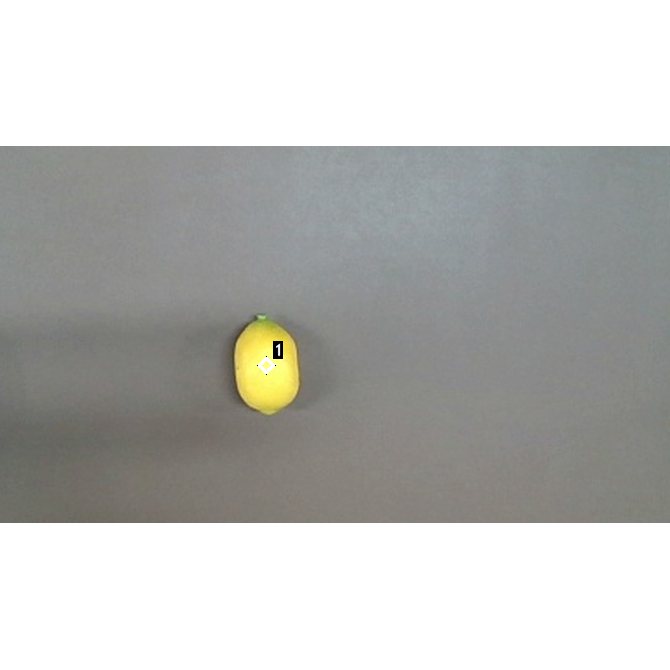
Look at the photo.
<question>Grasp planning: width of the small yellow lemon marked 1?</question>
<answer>6.1 cm</answer>
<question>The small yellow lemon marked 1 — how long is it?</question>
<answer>9.3 cm</answer>
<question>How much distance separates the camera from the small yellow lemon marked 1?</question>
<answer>54.9 cm</answer>
